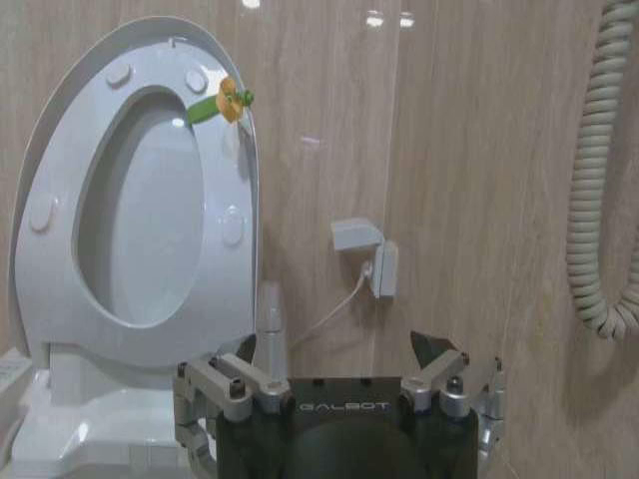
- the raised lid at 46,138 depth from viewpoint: 53.6 cm
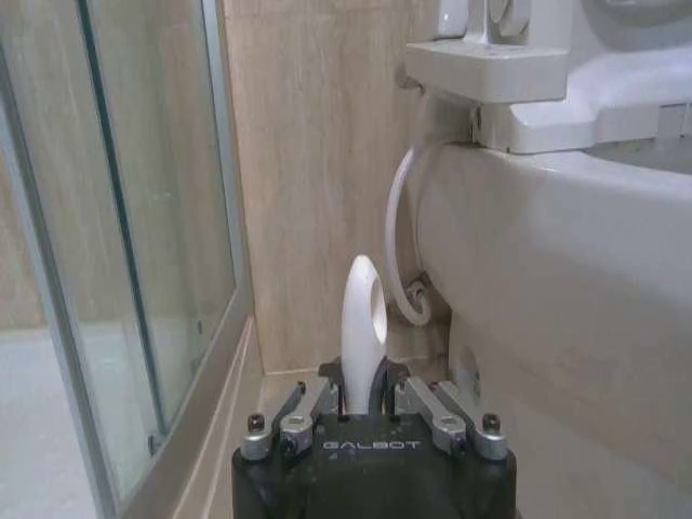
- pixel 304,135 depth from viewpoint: 70.3 cm
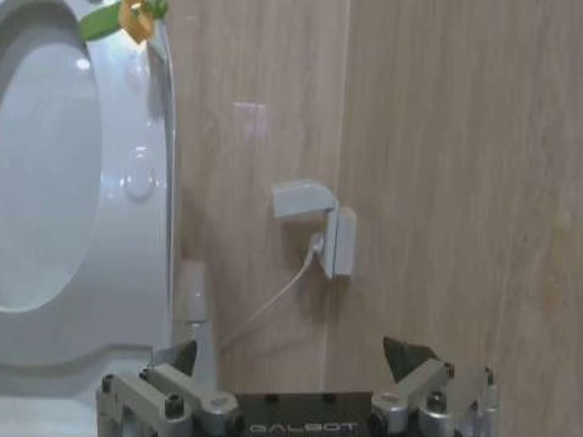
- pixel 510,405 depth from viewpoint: 30.6 cm
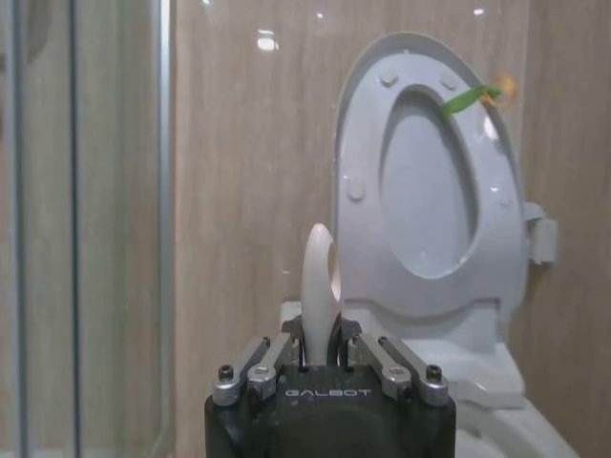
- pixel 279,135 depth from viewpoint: 91.2 cm
